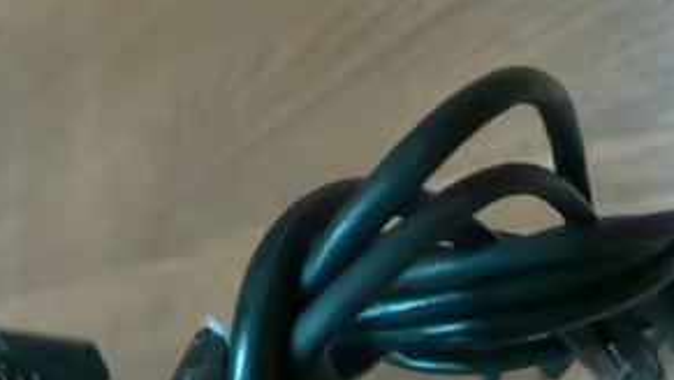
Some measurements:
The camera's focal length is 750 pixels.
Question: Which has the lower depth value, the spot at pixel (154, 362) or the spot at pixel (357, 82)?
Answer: The spot at pixel (357, 82).

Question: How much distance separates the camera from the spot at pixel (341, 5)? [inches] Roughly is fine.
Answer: About 18 in.

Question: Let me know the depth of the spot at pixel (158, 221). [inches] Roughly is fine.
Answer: About 24 in.

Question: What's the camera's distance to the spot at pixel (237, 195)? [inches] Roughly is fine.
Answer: About 21 in.

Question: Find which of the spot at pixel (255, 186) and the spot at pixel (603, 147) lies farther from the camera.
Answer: The spot at pixel (255, 186).

